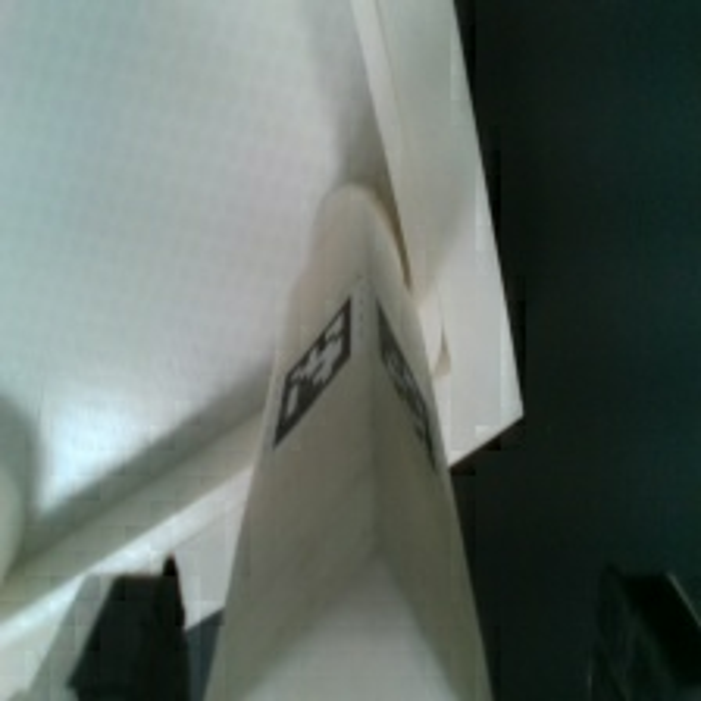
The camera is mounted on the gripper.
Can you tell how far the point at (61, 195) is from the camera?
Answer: 17.8 cm.
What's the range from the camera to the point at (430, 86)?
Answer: 14.9 cm.
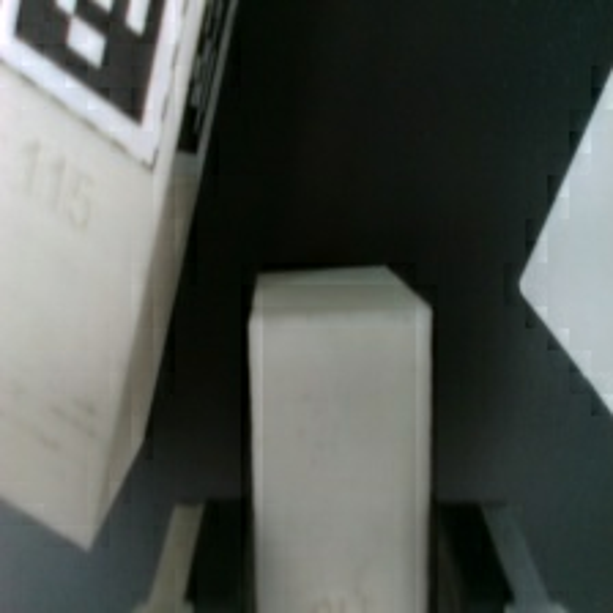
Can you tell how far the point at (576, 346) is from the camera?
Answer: 10.7 cm.
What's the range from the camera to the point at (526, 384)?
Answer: 10.7 cm.
